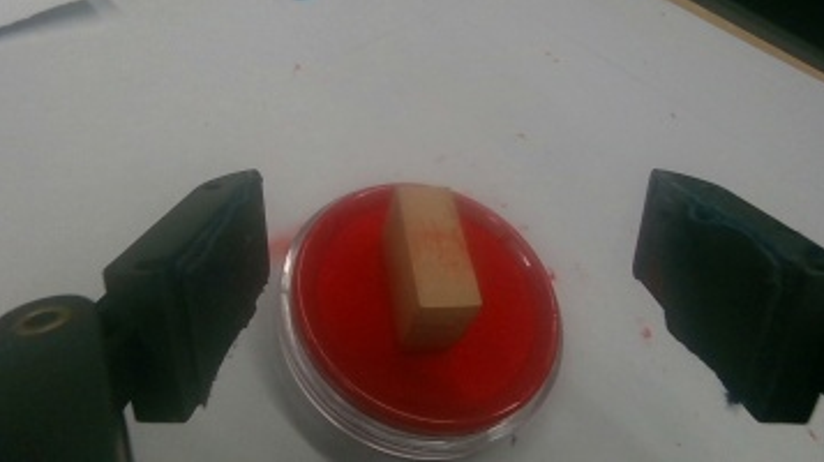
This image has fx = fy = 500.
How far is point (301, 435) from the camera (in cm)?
11.9
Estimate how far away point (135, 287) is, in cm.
6.3
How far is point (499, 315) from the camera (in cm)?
13.8
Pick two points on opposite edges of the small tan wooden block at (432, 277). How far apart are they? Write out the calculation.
Physical size ≈ 4.0 cm
Endpoints: (418, 185), (443, 347)
Size in the image = √((443 - 418)² + (347 - 185)²) = 164 px
